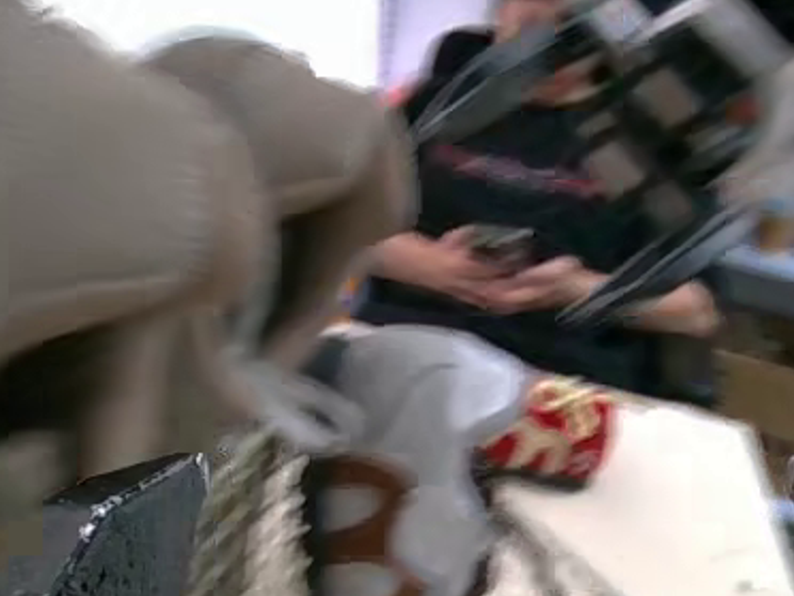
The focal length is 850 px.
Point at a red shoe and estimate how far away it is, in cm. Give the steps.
Pixel: (558, 441)
Endpoints: (536, 482), (565, 379)
Size in pixels = √((565 - 536)² + (482 - 379)²) = 107 px
Physical size ≈ 7.9 cm
Distance from the camera = focal length × physical size / size in pixels = 850 × 7.9 / 107 = 62.8 cm
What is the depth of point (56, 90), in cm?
11.1
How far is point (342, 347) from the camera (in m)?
0.252
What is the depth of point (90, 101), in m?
0.113
